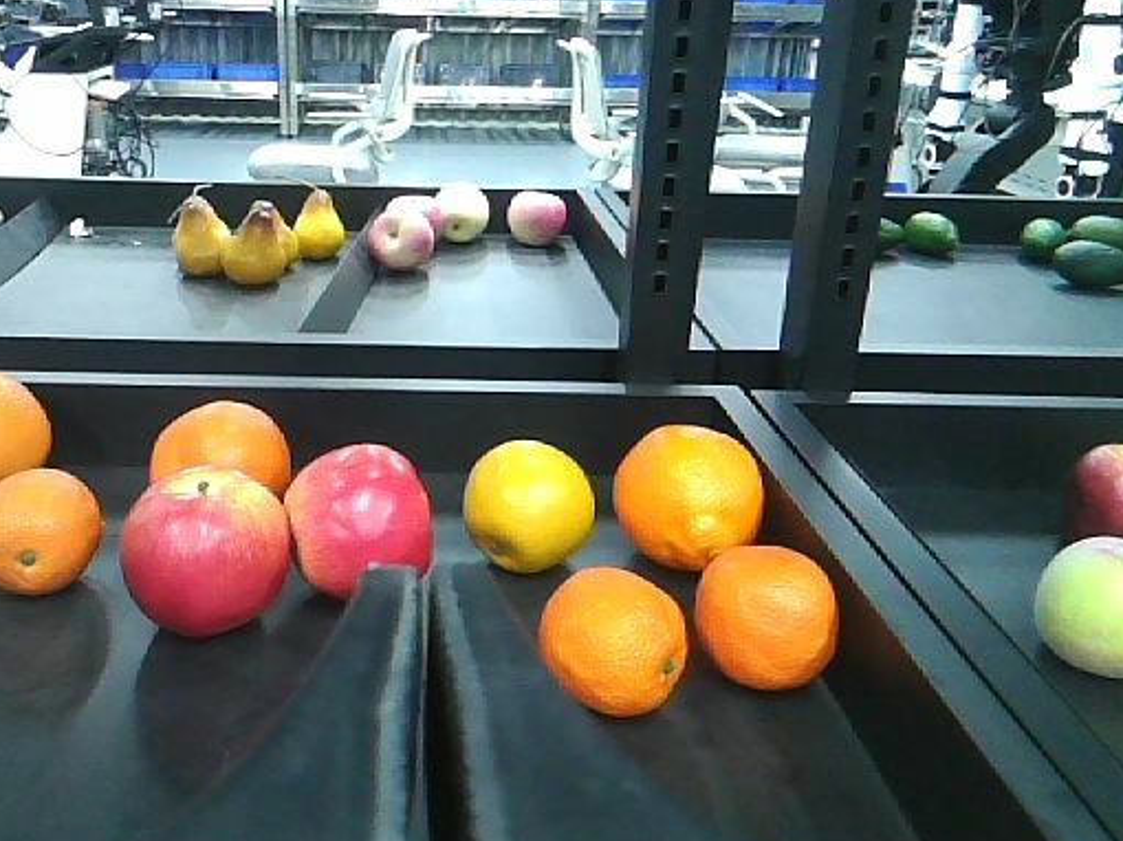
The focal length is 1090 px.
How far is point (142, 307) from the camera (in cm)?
120.8
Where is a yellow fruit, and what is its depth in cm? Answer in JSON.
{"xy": [527, 500], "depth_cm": 67.1}
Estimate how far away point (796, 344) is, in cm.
85.3
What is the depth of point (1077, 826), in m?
0.410
